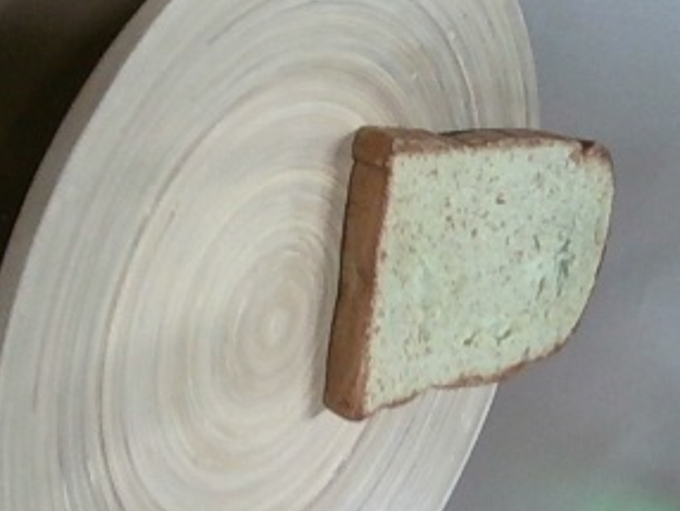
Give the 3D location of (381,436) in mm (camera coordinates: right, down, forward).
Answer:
(18, 82, 422)

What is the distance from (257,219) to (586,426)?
49.9 centimetres

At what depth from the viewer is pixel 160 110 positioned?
0.248 meters

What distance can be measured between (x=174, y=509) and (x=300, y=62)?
0.159m

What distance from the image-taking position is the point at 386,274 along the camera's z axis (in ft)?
1.174

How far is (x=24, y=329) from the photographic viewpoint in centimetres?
21.4

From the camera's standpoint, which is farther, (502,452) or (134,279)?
(502,452)

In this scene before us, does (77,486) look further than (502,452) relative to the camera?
No

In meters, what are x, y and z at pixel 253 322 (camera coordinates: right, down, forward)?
(-0.032, 0.024, 0.332)

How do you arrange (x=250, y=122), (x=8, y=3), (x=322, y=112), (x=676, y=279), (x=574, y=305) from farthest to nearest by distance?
(x=676, y=279), (x=574, y=305), (x=322, y=112), (x=250, y=122), (x=8, y=3)

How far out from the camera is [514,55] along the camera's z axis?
1.296 feet

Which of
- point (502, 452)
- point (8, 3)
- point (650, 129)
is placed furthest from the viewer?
point (650, 129)

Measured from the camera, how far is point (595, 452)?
0.792 m

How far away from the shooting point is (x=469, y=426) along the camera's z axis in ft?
1.518

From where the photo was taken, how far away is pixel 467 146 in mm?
368

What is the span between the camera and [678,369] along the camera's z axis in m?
0.964

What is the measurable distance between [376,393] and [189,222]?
0.126 meters

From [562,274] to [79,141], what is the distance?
0.274 metres

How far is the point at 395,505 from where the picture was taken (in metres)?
0.432

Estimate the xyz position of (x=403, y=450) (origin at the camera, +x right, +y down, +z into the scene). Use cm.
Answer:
(2.8, 9.0, 43.2)

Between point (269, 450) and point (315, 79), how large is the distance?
14.4 centimetres

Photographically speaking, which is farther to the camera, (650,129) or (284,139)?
(650,129)

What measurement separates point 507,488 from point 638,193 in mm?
227
